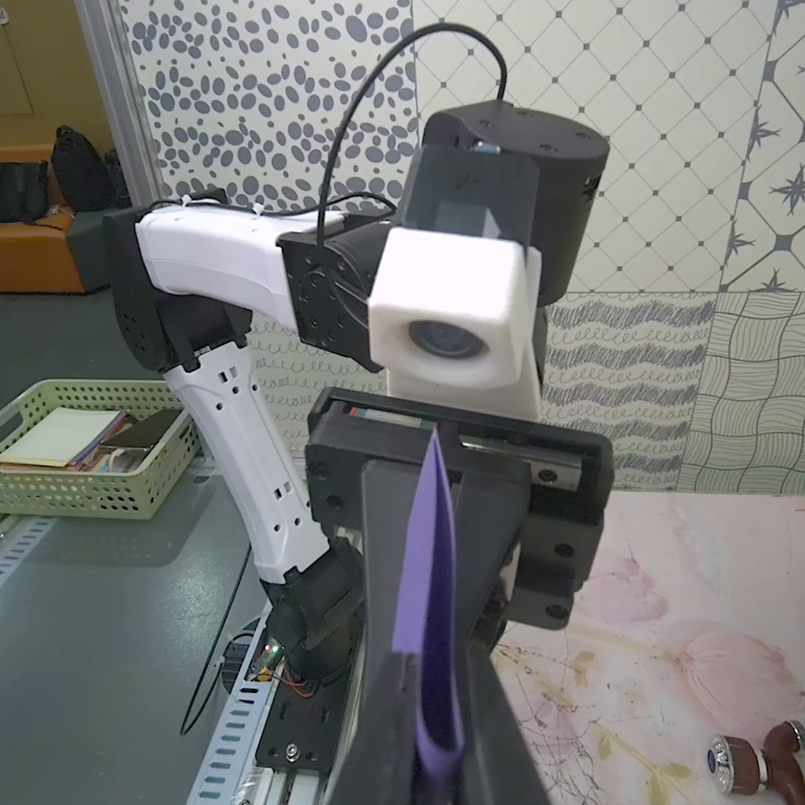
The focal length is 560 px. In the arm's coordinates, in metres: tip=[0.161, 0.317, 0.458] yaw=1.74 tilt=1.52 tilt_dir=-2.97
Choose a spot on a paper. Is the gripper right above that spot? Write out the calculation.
Paper: pixel (430, 588)
Spot straight below the gripper: (432, 676)
Gap right in the image ≈ 0.000 m
Gap up in the image ≈ 0.006 m
Image right, in the arm's axes = (cos(yaw), sin(yaw)) = (cos(1.74), sin(1.74)) = (-0.168, 0.986)
Image up, in the arm's axes = (-sin(yaw), cos(yaw)) = (-0.986, -0.168)
Move = gap right × image right + gap up × image up = 0.000 × (-0.168, 0.986) + 0.006 × (-0.986, -0.168) = (-0.006, -0.001) m
New position = tip + move = (0.161, 0.317) + (-0.006, -0.001) = (0.155, 0.316) m
Length of the move = √((-0.006)² + (-0.001)²) = 0.006 m
Lined up (within 0.02 m)? 0.006 < 0.02, so yes
